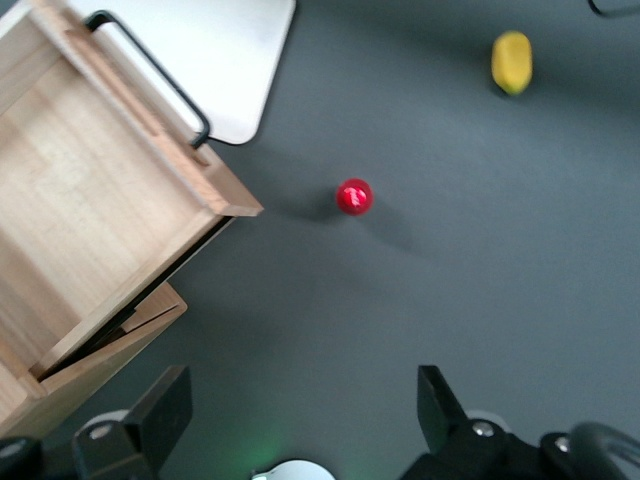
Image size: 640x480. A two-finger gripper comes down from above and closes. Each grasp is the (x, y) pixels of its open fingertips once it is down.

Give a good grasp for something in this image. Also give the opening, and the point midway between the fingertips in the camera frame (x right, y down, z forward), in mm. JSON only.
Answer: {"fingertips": [[485, 84], [532, 51]], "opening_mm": 85, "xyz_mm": [289, -271, 601]}

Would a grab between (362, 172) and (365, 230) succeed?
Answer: Yes

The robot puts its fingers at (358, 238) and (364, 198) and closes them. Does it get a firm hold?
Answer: No

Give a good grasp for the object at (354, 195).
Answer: [[349, 222], [356, 180]]

